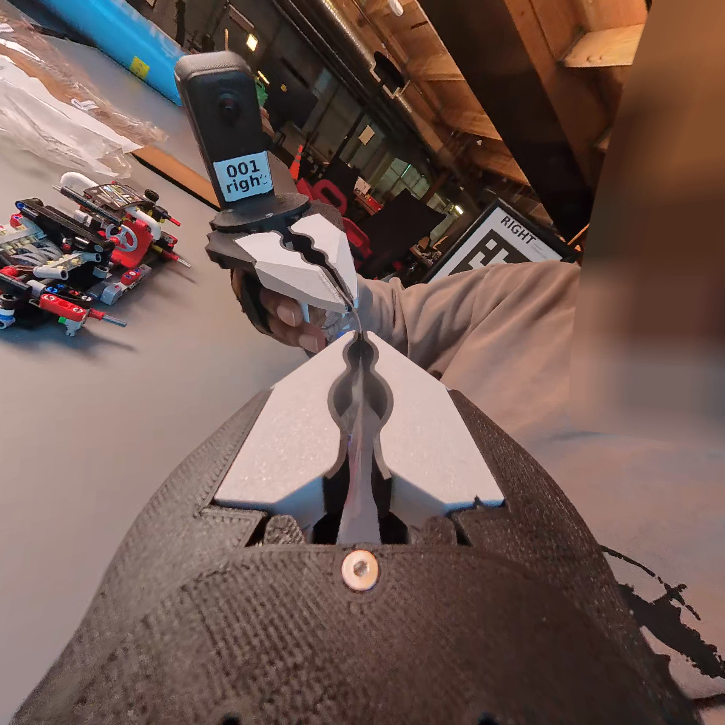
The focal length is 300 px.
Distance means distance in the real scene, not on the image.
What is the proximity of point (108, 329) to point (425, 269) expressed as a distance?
136.78 inches

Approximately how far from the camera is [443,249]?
430.6 centimetres

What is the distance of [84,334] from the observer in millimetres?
235

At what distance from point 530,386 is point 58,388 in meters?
0.393

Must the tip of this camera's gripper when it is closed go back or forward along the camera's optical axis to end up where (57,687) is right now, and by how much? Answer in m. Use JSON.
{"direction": "back", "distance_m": 0.111}

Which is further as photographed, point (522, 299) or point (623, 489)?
point (522, 299)

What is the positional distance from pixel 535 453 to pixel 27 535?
1.164 ft

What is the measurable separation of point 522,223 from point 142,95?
91.7 centimetres

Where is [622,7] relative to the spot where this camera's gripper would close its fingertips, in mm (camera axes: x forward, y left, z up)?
(2575, -2328, 3170)

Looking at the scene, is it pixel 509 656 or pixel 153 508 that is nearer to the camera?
pixel 509 656

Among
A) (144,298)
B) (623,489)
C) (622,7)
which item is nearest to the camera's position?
(623,489)

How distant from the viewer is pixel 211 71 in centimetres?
17.5

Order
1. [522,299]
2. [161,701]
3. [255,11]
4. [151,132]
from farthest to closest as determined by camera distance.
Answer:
1. [255,11]
2. [151,132]
3. [522,299]
4. [161,701]

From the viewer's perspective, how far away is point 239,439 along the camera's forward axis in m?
0.079

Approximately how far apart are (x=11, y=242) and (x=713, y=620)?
53.1 cm

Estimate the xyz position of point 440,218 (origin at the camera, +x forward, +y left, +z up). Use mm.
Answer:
(1215, -310, 574)

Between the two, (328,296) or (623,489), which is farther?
(623,489)

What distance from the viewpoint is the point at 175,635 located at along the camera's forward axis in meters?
0.043

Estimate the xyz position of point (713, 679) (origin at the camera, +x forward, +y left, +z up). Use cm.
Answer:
(19.0, -21.9, -19.7)

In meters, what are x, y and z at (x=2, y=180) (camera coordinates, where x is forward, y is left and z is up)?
(0.288, 0.341, 0.172)

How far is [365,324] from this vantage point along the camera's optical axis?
428mm

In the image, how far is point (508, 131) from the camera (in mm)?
3726

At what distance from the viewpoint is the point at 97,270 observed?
262 millimetres

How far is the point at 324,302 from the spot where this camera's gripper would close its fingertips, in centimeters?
2.5

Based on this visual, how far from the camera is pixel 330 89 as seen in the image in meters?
4.975

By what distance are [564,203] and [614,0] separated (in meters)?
2.071

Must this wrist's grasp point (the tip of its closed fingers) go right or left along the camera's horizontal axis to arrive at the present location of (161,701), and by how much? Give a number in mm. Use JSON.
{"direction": "left", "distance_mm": 25}
